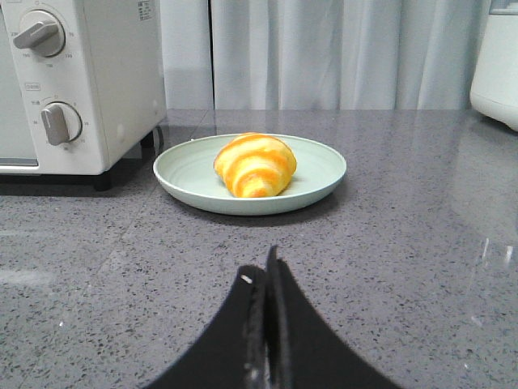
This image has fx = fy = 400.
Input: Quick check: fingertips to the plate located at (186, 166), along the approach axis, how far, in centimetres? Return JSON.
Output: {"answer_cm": 32.9}
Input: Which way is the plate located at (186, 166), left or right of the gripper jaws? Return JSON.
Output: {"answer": "left"}
